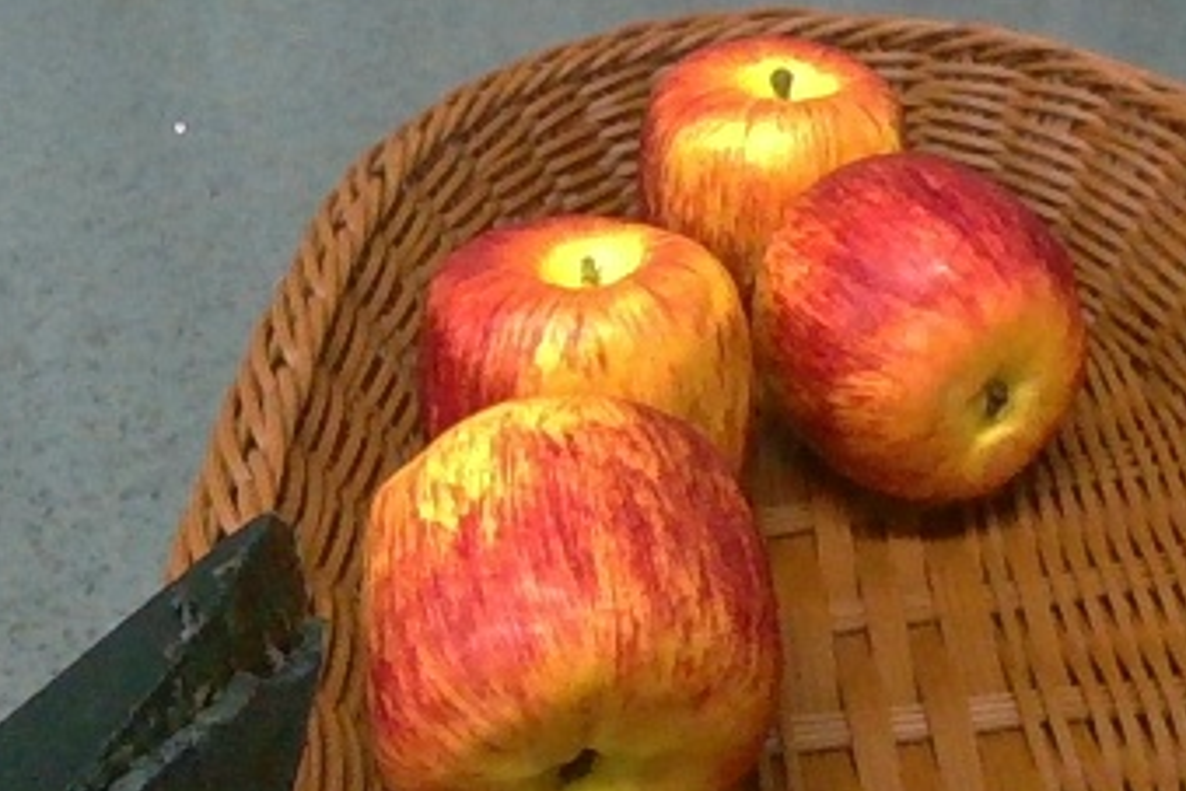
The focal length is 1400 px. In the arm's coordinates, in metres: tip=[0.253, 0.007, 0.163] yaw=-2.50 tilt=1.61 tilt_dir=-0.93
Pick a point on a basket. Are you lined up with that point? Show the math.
Basket: at (1124, 778)
Where the gripper would land, going straight down: below the picture
Error right in the picture ≈ 0.065 m
Error up in the picture ≈ 0.097 m
Picture right, in the arm's axes = (cos(yaw), sin(yaw)) = (cos(-2.50), sin(-2.50)) = (-0.801, -0.598)
Picture up, in the arm's axes = (-sin(yaw), cos(yaw)) = (0.598, -0.801)
Move = error right × picture right + error up × picture up = 0.065 × (-0.801, -0.598) + 0.097 × (0.598, -0.801) = (0.006, -0.117) m
New position = tip + move = (0.253, 0.007) + (0.006, -0.117) = (0.259, -0.110) m
Distance to move = √(0.006² + (-0.117)²) = 0.117 m
Lined up (within 0.02 m)? 0.117 ≥ 0.02, so no
